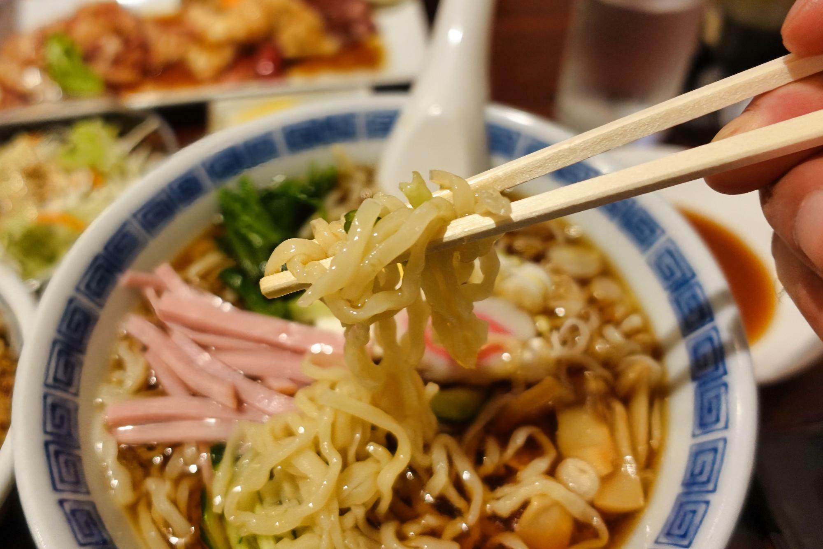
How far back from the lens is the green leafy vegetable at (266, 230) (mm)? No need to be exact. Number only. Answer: 215
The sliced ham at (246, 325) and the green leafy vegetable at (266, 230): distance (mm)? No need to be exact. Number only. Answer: 31
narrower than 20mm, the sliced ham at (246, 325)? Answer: Yes
